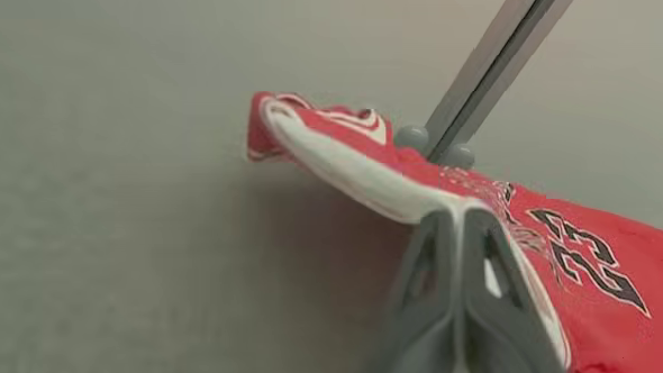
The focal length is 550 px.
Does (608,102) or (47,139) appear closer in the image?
(47,139)

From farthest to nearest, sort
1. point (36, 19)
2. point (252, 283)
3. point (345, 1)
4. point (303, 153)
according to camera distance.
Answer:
point (345, 1), point (36, 19), point (252, 283), point (303, 153)

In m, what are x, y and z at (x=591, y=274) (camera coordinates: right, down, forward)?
(0.158, 0.055, 0.315)

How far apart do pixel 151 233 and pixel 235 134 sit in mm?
84

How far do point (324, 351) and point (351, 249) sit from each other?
59mm

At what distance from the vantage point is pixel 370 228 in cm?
28.1

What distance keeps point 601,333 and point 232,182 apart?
201 mm

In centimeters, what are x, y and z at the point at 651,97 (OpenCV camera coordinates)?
(38.8, -11.2, 61.0)

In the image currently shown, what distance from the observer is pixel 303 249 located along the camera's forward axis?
25.4 centimetres

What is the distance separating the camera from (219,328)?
0.210 meters

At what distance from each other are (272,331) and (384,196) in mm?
75

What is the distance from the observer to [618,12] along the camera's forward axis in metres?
0.553

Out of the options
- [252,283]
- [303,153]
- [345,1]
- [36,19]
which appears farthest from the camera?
[345,1]

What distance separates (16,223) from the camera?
0.704 feet

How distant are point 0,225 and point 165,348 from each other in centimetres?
6.9

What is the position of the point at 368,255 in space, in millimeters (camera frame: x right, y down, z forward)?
(17, 33, 265)

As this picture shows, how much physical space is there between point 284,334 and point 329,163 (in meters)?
0.075

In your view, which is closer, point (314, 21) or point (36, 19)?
point (36, 19)

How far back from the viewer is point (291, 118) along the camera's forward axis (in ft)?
0.630

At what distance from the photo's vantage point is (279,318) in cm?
22.2

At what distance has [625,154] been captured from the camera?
0.665m

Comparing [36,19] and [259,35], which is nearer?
[36,19]

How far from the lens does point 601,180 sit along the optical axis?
69.5 centimetres
